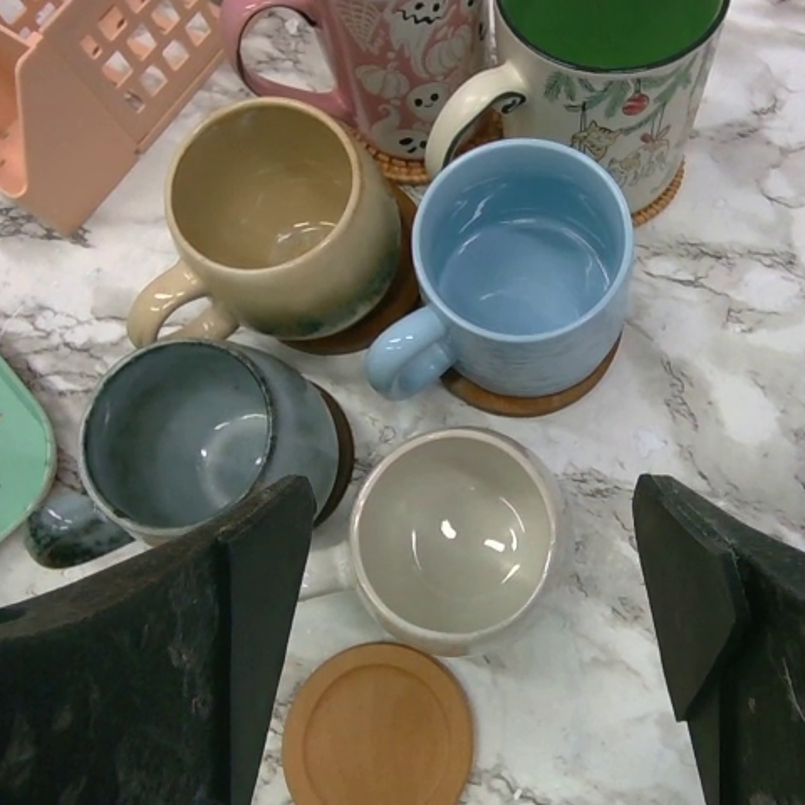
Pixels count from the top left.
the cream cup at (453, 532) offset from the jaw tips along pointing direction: 75 mm.
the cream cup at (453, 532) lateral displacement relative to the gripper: Left 16 mm.
